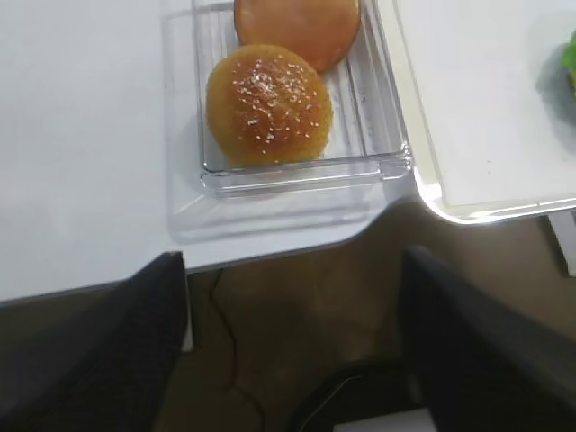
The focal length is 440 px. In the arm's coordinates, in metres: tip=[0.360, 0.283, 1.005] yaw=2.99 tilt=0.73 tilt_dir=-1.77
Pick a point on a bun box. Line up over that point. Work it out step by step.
Bun box: at (289, 172)
Where the gripper would land: (269, 353)
Gap right in the picture ~ 0.007 m
Gap up in the picture ~ 0.096 m
Picture right, in the arm's axes = (cos(yaw), sin(yaw)) = (cos(2.99), sin(2.99)) = (-0.989, 0.151)
Picture up, in the arm's axes = (-sin(yaw), cos(yaw)) = (-0.151, -0.989)
Move = gap right * picture right + gap up * picture up = 0.007 * (-0.989, 0.151) + 0.096 * (-0.151, -0.989) = (-0.021, -0.094) m
New position = tip + move = (0.360, 0.283) + (-0.021, -0.094) = (0.339, 0.189) m
Distance to move = sqrt((-0.021)**2 + (-0.094)**2) = 0.096 m
Lined up to begin with (within 0.02 m)? 0.096 >= 0.02, so no
